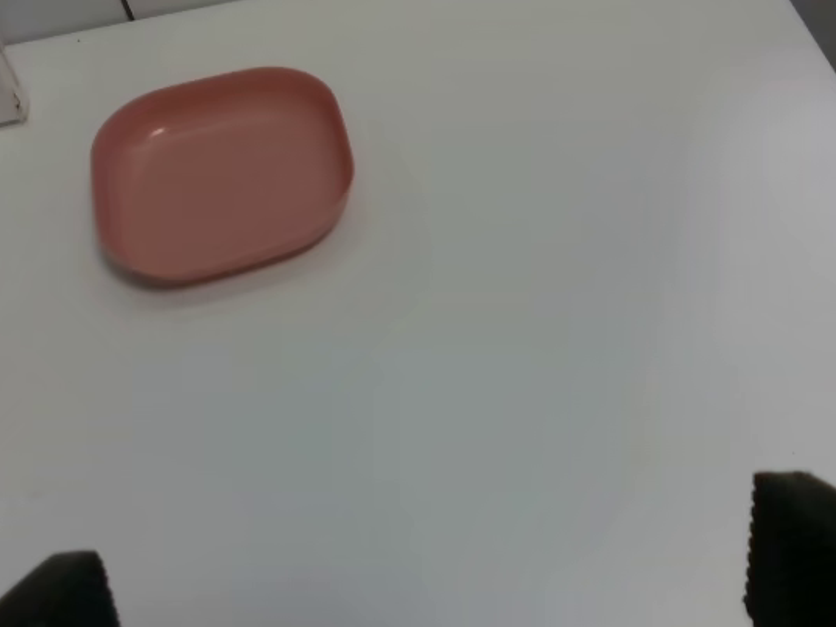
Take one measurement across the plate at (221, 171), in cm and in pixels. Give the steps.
True size ≈ 12.5 cm
Edges: (94, 207), (349, 144)
Size in pixels = √((349 - 94)² + (207 - 144)²) = 263 px
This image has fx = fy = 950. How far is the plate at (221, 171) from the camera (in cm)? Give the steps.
Depth = focal length × true size / size in pixels = 950 × 12.5 / 263 = 45.2 cm
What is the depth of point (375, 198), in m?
0.454
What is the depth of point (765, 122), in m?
0.460
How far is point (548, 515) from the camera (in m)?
0.342
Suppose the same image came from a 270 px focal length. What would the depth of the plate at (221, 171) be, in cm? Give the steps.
Depth = focal length × true size / size in pixels = 270 × 12.5 / 263 = 12.8 cm
